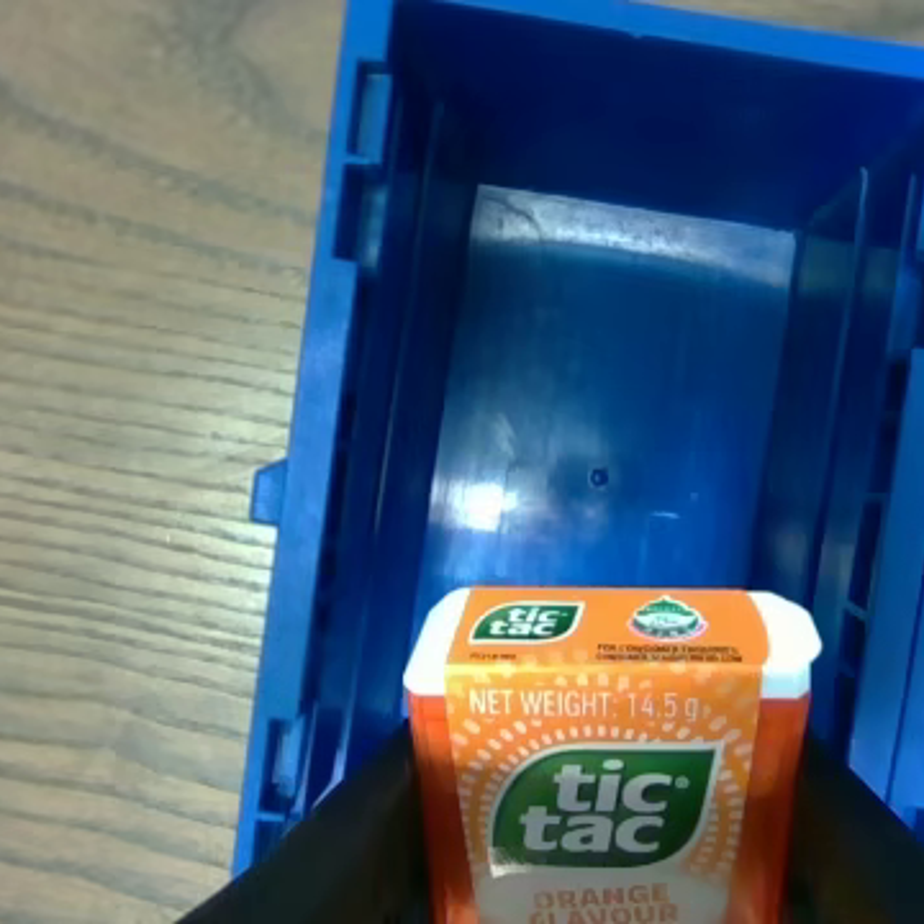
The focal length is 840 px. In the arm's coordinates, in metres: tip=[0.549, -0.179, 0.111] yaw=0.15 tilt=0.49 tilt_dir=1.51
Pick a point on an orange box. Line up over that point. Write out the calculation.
Orange box: at (614, 755)
Going straight down, the gripper lands at: (592, 772)
Error right in the image ≈ 0.001 m
Error up in the image ≈ 0.010 m
Image right, in the arm's axes = (cos(yaw), sin(yaw)) = (cos(0.15), sin(0.15)) = (0.989, 0.149)
Image up, in the arm's axes = (-sin(yaw), cos(yaw)) = (-0.149, 0.989)
Move = error right × image right + error up × image up = 0.001 × (0.989, 0.149) + 0.010 × (-0.149, 0.989) = (-0.001, 0.010) m
Goal = tip + move = (0.549, -0.179) + (-0.001, 0.010) = (0.548, -0.169) m
Distance to move = √((-0.001)² + 0.010²) = 0.010 m
Already lined up (within 0.02 m)? 0.010 < 0.02, so yes
